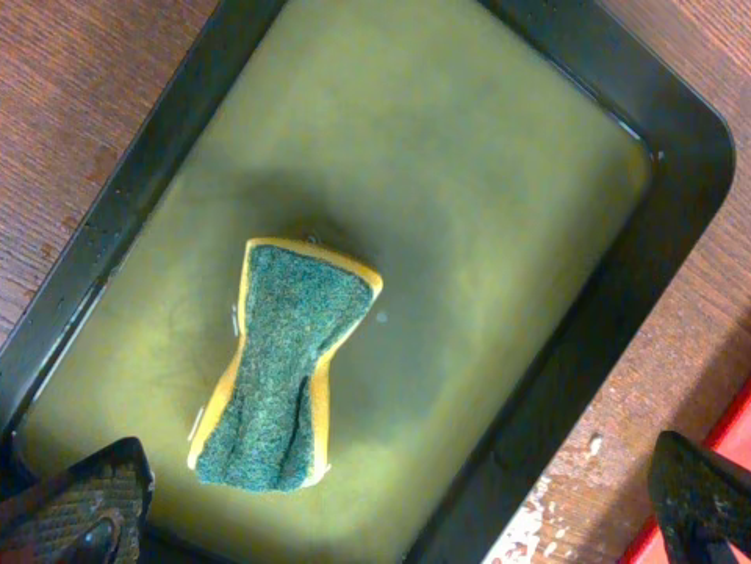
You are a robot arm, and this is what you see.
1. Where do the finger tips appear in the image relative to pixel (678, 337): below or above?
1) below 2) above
1
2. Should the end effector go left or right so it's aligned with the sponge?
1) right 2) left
2
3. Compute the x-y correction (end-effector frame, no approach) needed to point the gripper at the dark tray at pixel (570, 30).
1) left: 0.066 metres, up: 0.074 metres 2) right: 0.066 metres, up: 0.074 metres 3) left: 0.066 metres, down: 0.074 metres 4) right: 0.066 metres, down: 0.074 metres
2
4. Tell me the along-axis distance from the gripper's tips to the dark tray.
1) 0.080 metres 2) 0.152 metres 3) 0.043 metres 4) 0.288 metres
2
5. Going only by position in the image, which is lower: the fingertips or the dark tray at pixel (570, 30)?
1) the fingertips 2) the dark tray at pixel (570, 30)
1
